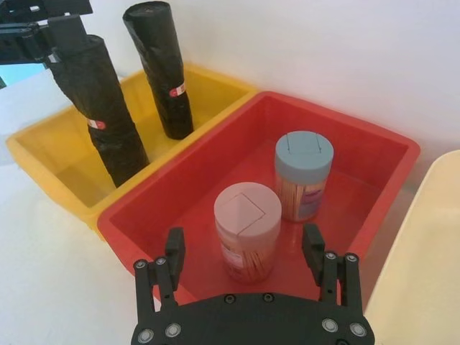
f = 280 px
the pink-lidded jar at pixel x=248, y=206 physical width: 43 millimetres.
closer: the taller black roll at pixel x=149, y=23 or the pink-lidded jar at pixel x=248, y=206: The pink-lidded jar.
